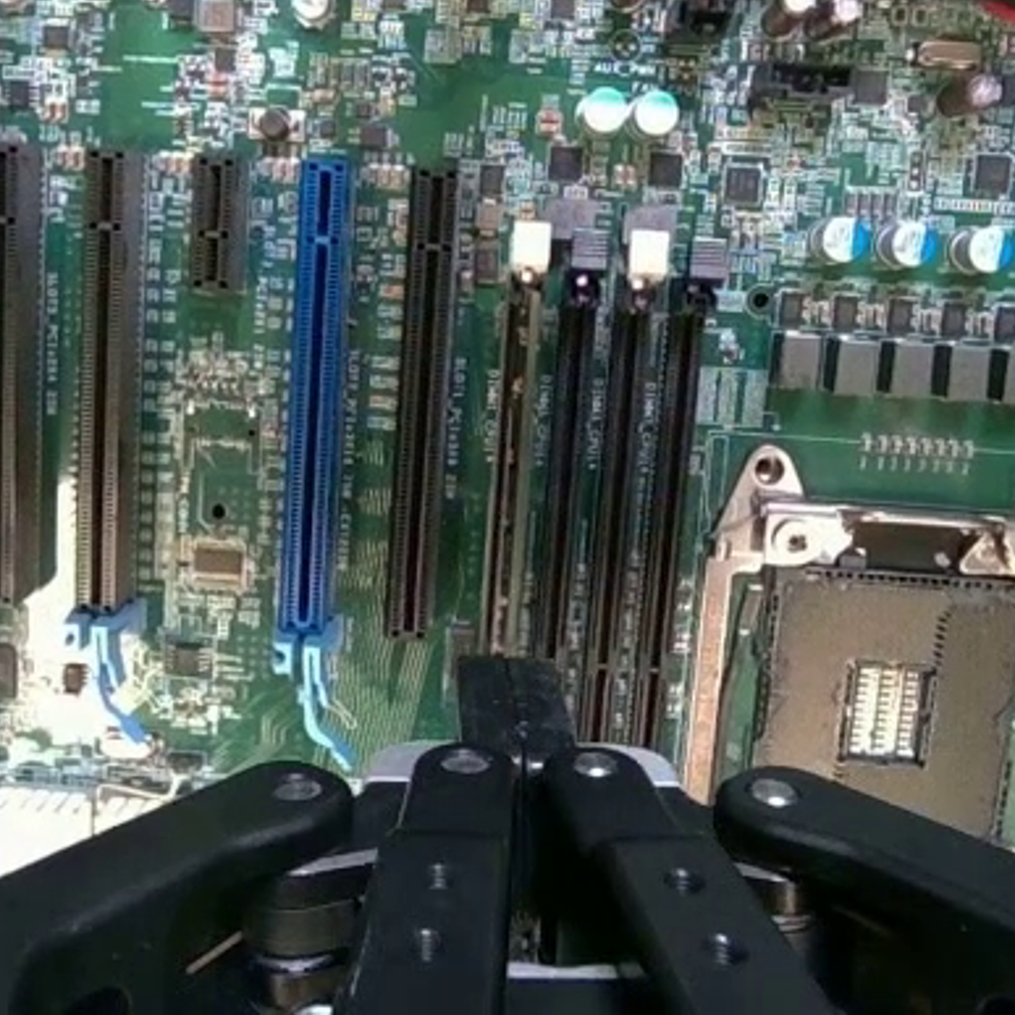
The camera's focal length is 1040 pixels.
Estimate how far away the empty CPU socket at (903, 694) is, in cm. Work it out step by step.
Physical size ≈ 4.9 cm
Edges: (769, 673), (1010, 711)
Size in pixels = √((1010 - 769)² + (711 - 673)²) = 244 px
Distance from the camera = focal length × physical size / size in pixels = 1040 × 4.9 / 244 = 20.9 cm
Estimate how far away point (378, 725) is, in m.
0.213
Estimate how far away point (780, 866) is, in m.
0.099
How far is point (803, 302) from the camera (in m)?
0.197
